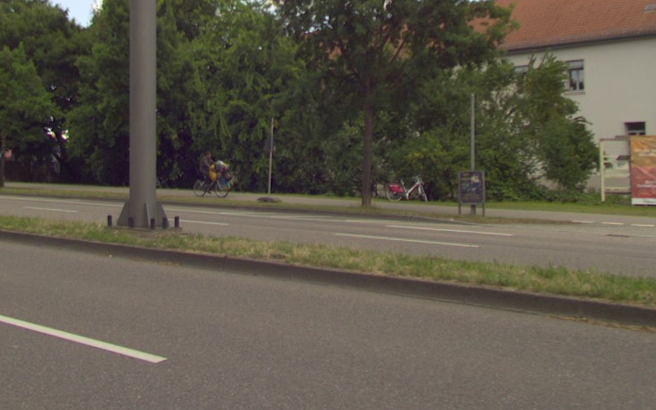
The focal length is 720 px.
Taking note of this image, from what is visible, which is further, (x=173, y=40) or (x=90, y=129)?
(x=90, y=129)

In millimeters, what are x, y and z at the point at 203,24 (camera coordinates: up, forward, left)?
(8995, 36294, 6444)

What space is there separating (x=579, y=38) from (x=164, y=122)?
2302 centimetres

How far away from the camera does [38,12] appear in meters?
44.9

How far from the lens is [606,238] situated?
15338mm

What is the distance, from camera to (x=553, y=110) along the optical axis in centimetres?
3294

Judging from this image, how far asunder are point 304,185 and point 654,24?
2040cm

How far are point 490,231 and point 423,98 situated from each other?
738cm

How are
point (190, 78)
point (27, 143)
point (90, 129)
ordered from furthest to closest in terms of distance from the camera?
point (27, 143)
point (90, 129)
point (190, 78)

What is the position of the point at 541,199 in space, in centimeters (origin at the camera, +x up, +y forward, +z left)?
(25, 2889, -794)

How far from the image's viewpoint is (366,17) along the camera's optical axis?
757 inches

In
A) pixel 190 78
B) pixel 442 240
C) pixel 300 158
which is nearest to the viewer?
pixel 442 240

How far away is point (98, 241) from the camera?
9904mm

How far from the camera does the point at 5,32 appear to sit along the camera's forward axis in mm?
42677

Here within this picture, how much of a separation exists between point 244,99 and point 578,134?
14.5m

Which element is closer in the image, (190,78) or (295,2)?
(295,2)

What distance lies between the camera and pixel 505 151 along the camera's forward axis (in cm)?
2979

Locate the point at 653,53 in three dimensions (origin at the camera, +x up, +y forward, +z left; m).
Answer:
(7.59, 39.18, -16.43)

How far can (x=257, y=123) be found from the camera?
3431 centimetres

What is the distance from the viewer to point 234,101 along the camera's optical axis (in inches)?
1317

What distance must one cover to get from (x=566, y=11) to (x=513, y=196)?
21234mm

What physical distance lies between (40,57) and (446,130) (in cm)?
2544

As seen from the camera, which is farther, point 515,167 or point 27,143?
point 27,143
